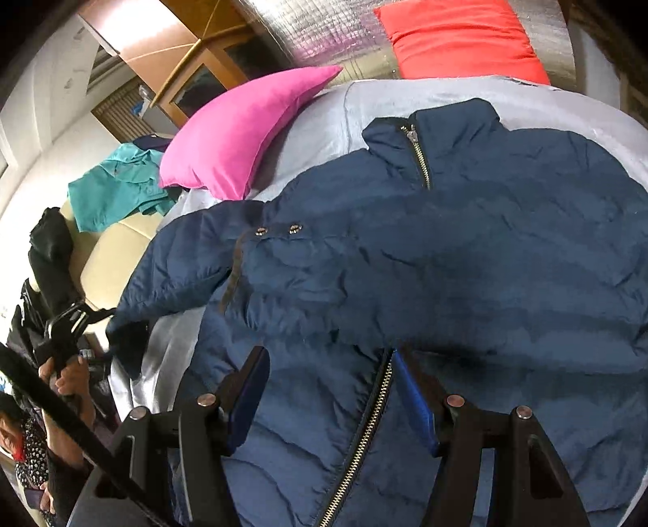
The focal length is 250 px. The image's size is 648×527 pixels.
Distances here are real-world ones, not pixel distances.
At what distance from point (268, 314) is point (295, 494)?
0.523ft

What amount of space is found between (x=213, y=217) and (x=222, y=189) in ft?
0.31

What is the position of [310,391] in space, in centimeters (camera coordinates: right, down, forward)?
(-1.3, 8.0, 17.5)

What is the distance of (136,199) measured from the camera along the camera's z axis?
1.783ft

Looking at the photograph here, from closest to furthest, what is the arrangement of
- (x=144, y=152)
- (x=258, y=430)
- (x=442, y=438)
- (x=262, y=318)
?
(x=442, y=438) < (x=258, y=430) < (x=262, y=318) < (x=144, y=152)

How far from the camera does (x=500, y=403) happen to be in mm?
106

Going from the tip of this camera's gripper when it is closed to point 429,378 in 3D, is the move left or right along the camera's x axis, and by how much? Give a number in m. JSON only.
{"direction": "right", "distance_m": 0.039}

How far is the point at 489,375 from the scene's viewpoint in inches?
4.65

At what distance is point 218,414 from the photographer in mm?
70

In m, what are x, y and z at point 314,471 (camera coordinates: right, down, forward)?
(-0.009, 0.130, 0.139)

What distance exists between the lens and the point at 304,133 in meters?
0.41

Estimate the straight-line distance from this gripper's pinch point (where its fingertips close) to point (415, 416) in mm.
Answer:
60

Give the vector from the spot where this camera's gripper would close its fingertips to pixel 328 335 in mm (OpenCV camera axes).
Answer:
(-1, 2, 62)

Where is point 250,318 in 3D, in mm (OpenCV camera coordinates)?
(-75, 33, 235)

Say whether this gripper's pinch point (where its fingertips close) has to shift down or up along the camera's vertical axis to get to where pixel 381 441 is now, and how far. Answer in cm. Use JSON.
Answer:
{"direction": "down", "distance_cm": 6.3}

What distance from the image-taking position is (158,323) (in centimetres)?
38.4

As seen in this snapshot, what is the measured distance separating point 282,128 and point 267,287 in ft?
1.14

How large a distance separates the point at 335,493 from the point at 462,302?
0.508ft

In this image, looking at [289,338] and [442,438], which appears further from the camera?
[289,338]

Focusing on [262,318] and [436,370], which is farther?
[262,318]

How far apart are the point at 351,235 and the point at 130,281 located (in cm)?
34.5

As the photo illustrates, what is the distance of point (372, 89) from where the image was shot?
0.38 m

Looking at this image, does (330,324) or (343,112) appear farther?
(343,112)

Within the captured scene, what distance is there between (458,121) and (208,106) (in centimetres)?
53.0

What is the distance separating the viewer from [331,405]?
0.16 meters

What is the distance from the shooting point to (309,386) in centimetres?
17.7

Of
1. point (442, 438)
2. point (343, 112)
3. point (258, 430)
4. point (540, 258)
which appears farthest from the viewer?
point (343, 112)
